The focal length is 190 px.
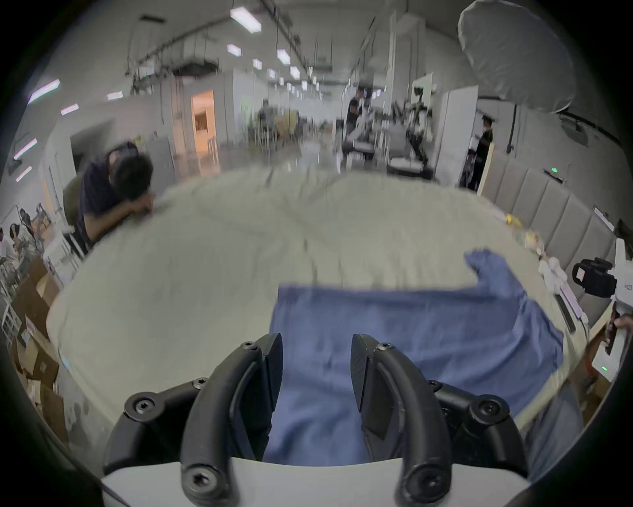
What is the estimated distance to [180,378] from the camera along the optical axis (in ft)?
0.591

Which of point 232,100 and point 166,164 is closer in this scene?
point 166,164

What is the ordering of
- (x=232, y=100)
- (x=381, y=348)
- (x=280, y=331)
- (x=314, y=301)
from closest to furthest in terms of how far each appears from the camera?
1. (x=381, y=348)
2. (x=280, y=331)
3. (x=314, y=301)
4. (x=232, y=100)

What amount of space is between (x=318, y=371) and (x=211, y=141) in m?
7.400

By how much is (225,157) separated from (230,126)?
7.591 feet

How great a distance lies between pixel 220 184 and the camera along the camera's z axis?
775 millimetres

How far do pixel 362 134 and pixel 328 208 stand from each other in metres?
3.797

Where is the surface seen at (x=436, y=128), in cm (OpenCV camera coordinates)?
(236.5, -248.0, 265.8)

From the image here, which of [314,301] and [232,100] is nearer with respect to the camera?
[314,301]

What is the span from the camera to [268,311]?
288 mm

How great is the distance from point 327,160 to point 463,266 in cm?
386.1

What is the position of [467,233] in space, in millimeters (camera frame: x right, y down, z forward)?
(539, -75, 528)

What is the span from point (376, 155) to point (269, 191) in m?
3.891

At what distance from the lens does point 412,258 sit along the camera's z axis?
405 millimetres

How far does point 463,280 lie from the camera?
13.86 inches

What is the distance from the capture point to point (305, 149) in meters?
4.729

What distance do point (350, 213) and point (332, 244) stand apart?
179mm

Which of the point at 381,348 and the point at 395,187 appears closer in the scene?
the point at 381,348

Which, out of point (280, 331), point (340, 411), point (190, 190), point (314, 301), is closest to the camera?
point (340, 411)

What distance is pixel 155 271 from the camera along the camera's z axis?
33.3 centimetres

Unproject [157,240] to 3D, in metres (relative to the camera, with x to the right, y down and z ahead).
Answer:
(-0.478, -0.043, 0.429)

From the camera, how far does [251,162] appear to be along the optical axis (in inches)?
141.93

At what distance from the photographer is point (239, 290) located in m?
0.317
